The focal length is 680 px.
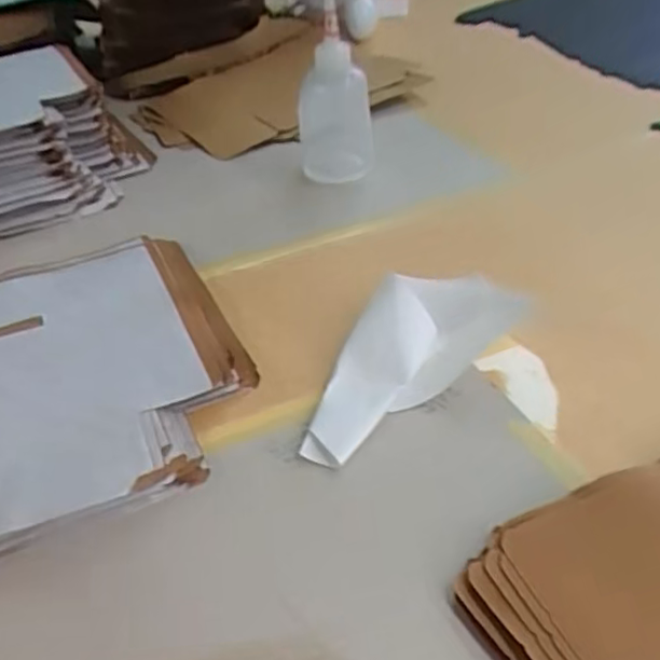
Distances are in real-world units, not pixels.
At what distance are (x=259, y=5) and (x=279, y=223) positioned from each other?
1.260 feet

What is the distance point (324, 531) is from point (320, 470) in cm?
3.7

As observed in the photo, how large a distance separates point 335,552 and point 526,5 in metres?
0.832

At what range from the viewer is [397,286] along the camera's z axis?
0.449 metres

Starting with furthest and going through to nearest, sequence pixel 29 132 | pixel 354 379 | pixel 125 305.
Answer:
pixel 29 132
pixel 125 305
pixel 354 379

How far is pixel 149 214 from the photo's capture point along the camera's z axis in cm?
64.4

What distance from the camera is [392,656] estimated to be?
11.57 inches

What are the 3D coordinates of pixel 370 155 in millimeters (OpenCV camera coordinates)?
(37, -163, 638)

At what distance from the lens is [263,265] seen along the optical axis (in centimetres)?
52.6

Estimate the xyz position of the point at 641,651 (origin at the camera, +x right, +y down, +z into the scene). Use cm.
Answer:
(12.2, 12.6, 27.2)

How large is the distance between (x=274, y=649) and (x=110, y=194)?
449 mm

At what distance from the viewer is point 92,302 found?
469 millimetres

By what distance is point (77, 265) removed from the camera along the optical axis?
512 millimetres

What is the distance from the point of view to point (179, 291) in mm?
478

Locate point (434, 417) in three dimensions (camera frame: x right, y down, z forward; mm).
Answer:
(60, 51, 398)

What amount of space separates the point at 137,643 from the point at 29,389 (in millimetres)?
178

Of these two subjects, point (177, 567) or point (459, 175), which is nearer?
point (177, 567)

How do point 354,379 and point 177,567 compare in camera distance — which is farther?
point 354,379

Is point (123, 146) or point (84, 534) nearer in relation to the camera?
point (84, 534)

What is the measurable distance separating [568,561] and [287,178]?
42.9cm

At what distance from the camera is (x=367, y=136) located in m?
0.640

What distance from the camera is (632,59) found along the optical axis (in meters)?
0.794

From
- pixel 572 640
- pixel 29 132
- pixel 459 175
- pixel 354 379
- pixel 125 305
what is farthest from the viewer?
pixel 459 175
